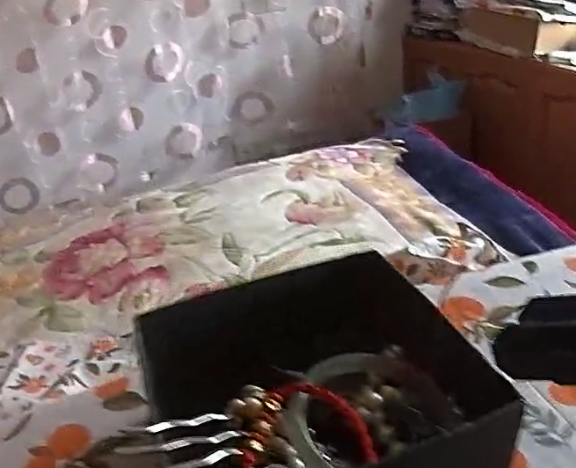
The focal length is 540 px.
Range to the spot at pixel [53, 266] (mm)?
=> 1073
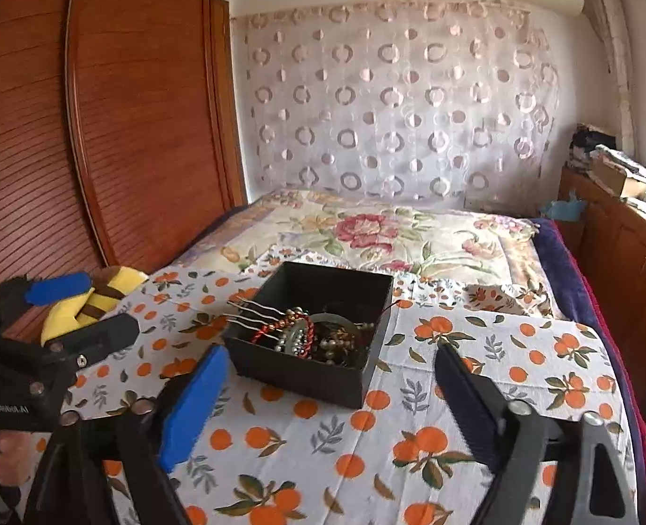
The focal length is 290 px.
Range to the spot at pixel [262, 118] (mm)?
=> 2049
